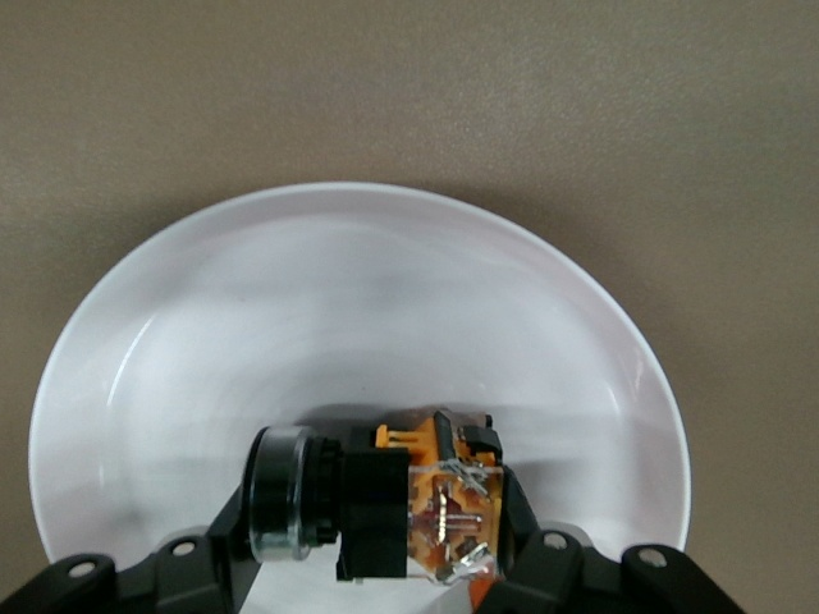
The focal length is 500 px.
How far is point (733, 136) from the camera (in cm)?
13.2
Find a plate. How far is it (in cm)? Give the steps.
Position in the image: (325, 306)
Endpoints: (42, 379), (660, 366)
Size in pixels = √((660 − 42)² + (379 − 366)²) = 618 px
Actual size ≈ 16.6 cm
Depth = focal length × actual size ÷ size in pixels = 500 × 16.6 ÷ 618 = 13.4 cm
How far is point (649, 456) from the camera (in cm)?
14.5
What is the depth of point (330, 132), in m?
0.135
